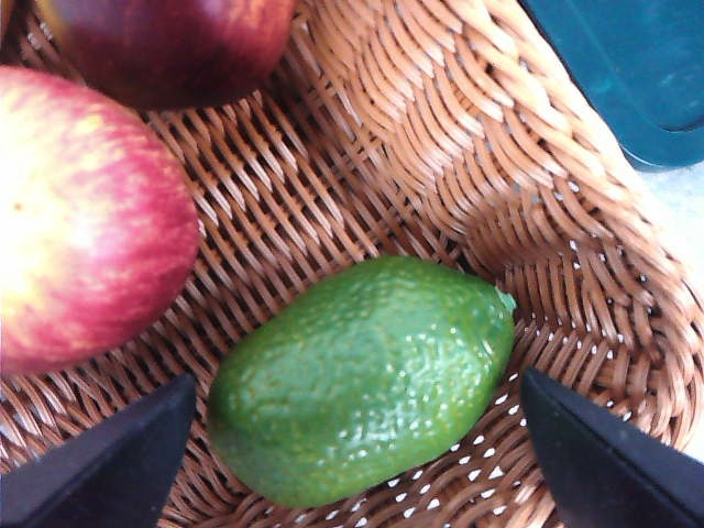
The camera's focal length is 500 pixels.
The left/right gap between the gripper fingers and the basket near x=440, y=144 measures 0.021 m right.
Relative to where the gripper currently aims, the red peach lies 0.059 m left and 0.042 m up.
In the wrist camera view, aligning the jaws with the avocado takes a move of 0.000 m left and 0.006 m up.
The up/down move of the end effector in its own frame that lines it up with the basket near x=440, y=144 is 0.054 m up.
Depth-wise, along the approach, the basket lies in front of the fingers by 0.036 m.
